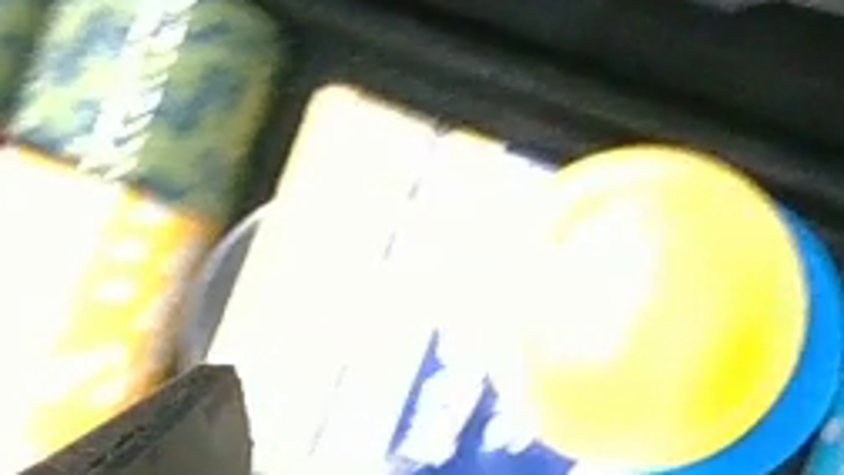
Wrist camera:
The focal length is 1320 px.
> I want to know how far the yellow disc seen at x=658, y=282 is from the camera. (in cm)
About 20.0 centimeters.
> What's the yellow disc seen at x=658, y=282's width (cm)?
About 4.5 centimeters.
